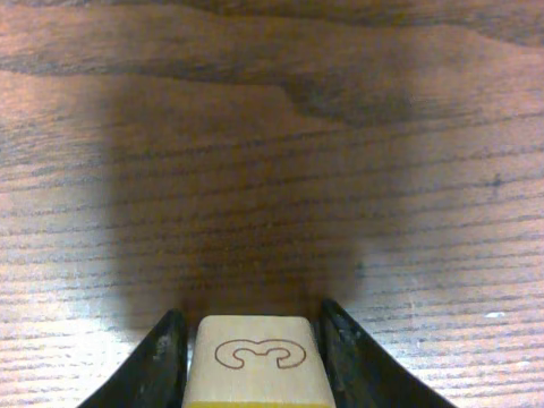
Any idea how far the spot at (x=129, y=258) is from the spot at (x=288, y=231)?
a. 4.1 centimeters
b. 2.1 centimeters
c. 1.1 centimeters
a.

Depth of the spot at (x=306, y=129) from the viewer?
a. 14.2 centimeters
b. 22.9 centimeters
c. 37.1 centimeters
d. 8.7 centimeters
d.

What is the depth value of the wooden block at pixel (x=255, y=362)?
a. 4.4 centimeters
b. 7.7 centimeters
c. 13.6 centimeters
b.

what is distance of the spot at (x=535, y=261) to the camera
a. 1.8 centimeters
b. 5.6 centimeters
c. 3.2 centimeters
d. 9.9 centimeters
d.

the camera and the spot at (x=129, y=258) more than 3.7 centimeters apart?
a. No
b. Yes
b.

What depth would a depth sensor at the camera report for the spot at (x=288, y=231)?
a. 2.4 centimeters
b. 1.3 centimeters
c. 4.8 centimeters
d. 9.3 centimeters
d.

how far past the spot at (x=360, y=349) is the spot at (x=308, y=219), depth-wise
2.2 centimeters

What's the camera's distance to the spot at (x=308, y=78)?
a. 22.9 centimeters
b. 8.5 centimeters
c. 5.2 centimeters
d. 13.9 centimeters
b.

